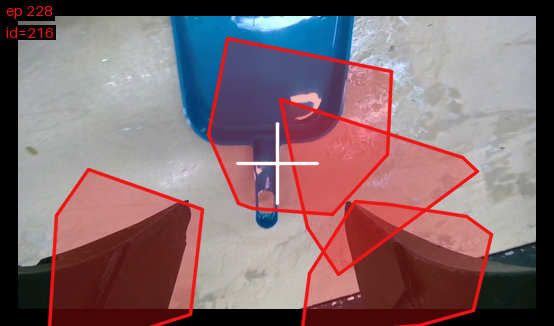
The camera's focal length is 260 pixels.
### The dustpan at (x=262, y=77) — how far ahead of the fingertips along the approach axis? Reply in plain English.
Projected onto the approach axis, the distance from the fingertips to the dustpan at (x=262, y=77) comes to 4.0 inches.

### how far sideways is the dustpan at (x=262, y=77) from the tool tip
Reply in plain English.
The lateral move that lines the hand up with the dustpan at (x=262, y=77) is 0.2 inches left.

